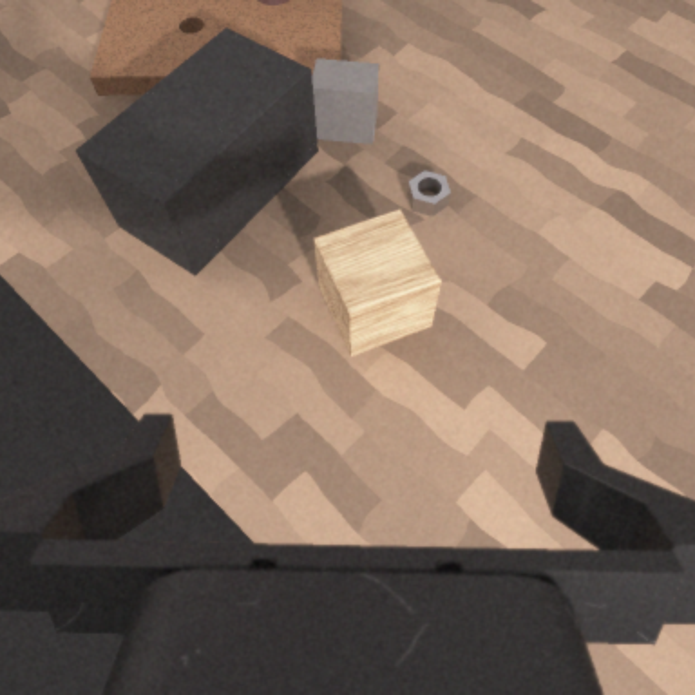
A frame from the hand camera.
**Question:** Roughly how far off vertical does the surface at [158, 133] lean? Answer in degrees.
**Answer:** 90

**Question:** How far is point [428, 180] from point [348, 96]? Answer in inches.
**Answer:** 3.1

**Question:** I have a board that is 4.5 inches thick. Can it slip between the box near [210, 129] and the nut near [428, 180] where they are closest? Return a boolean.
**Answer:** false

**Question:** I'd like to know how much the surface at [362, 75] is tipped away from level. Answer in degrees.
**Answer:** 0

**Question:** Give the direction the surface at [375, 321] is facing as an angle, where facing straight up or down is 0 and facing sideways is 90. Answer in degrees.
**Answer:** 90

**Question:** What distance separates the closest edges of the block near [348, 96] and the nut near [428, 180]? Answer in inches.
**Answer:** 2.0

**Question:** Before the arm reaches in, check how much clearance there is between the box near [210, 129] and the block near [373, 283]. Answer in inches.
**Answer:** 2.8

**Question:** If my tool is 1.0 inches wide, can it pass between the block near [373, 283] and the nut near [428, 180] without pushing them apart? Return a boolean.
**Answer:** true

